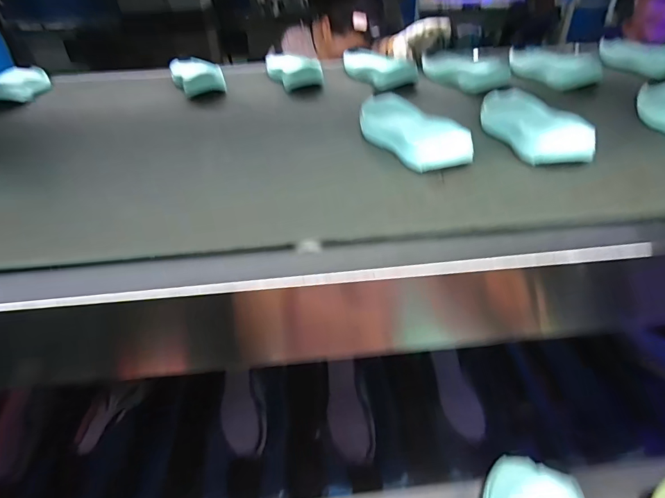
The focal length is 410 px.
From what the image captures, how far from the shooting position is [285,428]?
28.04 inches

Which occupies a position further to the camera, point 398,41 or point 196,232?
point 398,41

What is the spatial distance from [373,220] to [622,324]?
2.263ft

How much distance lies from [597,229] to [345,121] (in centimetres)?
40.1

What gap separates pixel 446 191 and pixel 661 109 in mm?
409

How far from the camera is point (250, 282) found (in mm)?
317

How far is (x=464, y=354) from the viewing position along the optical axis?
0.77 meters

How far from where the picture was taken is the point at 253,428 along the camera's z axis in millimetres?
700

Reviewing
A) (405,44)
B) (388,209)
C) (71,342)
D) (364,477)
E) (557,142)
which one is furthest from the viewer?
(405,44)

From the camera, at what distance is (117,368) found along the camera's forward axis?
56.5cm

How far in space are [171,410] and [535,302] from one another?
0.67m

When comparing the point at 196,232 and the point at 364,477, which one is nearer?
the point at 196,232

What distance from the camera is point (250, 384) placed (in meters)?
0.73

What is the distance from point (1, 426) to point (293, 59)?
2.985 feet

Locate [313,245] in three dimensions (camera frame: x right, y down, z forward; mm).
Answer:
(-18, -4, 375)

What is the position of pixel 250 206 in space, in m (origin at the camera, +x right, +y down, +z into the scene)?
(-0.113, -0.058, 0.559)

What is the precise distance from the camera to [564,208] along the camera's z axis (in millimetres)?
417

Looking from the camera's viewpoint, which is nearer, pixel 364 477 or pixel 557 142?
pixel 557 142

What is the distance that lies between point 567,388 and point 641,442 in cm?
13.2

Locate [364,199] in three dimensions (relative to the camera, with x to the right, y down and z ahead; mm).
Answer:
(35, -55, 449)

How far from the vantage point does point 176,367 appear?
23.40 inches

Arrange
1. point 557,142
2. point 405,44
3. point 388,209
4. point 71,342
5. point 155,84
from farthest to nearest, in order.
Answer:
1. point 405,44
2. point 155,84
3. point 71,342
4. point 557,142
5. point 388,209

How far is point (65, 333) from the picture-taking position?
0.55 m
